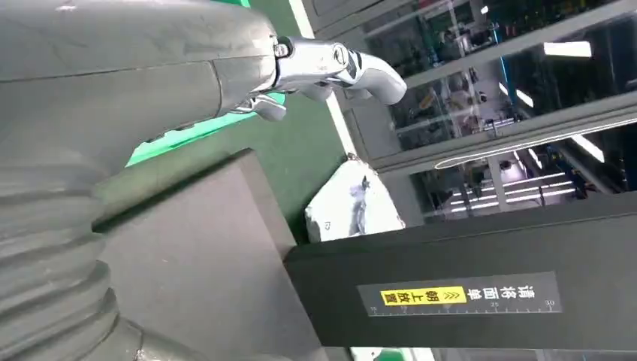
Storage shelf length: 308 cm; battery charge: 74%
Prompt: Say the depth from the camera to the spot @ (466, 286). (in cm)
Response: 37 centimetres

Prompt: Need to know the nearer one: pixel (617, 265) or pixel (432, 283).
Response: pixel (617, 265)

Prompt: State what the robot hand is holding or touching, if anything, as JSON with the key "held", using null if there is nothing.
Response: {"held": null}

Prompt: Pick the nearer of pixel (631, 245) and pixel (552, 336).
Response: pixel (631, 245)

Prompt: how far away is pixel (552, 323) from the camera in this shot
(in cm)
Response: 34 centimetres

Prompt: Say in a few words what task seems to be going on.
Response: Handling or sorting packages

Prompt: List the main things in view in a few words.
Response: Robot hand, white package, dark panel with a label, green floor, windows

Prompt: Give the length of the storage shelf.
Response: 308 cm

